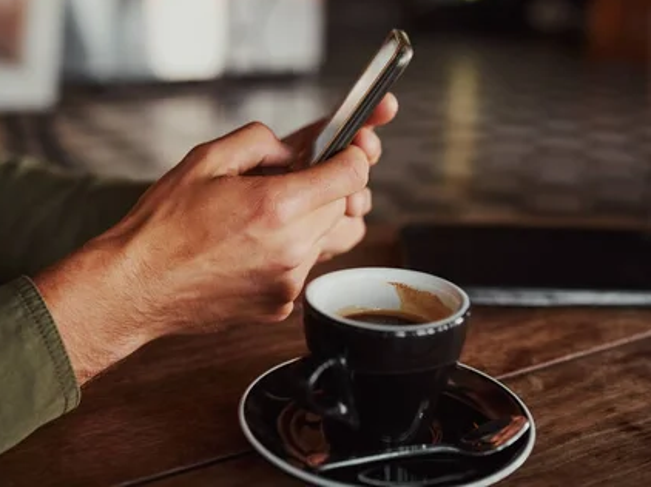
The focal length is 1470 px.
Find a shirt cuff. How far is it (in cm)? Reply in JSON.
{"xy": [0, 369], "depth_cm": 71.6}
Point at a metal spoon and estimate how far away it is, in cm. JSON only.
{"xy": [463, 447], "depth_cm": 70.7}
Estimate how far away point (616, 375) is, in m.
0.83
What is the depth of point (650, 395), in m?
0.81
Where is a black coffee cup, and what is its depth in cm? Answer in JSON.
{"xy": [380, 350], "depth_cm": 68.4}
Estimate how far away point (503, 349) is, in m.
0.87
